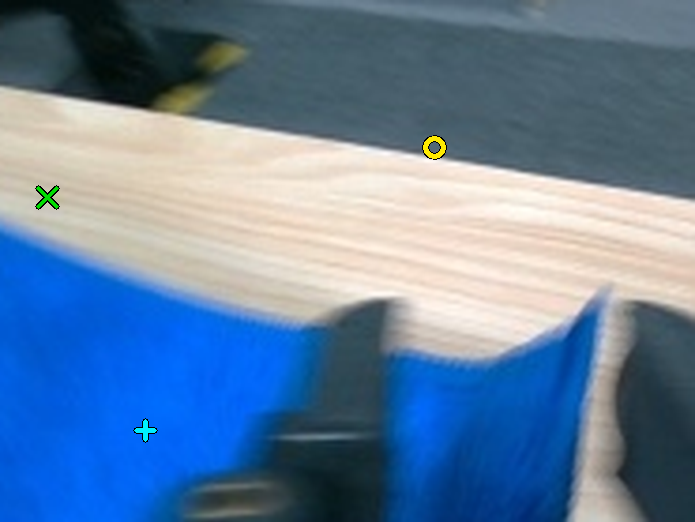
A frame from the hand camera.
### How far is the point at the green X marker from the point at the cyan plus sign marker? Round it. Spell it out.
Sixteen centimetres

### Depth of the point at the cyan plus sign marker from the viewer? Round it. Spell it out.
Twenty-eight centimetres

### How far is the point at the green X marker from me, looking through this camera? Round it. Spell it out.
Forty centimetres

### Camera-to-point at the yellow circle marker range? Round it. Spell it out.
One hundred twenty-seven centimetres

